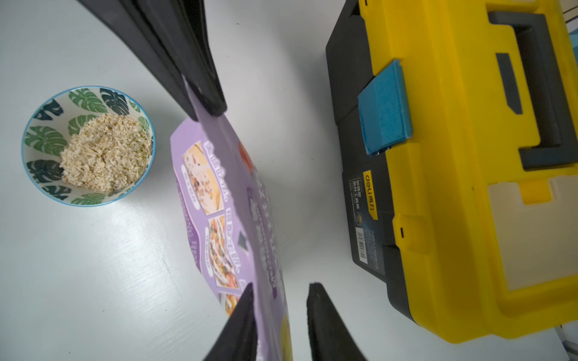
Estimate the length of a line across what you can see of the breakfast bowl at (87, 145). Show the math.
Actual span ≈ 12.3 cm
Opposite edges: (88, 86), (88, 206)
Span in the image = 206 - 86 = 120 px
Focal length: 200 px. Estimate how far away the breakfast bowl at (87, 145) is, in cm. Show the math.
Distance = focal length * actual span / span in the image = 200 * 12.3 / 120 = 20.5 cm
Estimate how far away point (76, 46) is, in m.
0.274
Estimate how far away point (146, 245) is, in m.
0.260
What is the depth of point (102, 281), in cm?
24.7
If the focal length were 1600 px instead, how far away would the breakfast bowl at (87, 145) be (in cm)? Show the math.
Distance = focal length * actual span / span in the image = 1600 * 12.3 / 120 = 164.0 cm
